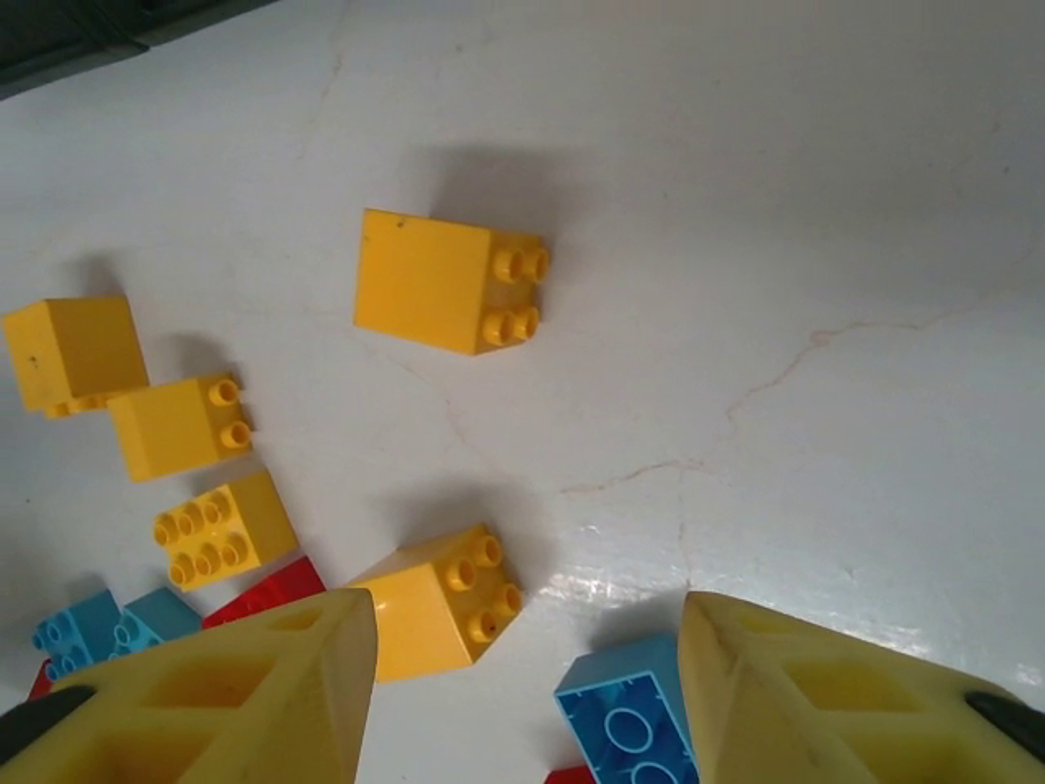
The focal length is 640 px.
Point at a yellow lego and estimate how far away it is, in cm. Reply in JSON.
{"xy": [444, 281], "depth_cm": 16.1}
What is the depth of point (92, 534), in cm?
29.9
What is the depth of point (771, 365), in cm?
16.1
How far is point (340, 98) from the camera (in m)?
0.201
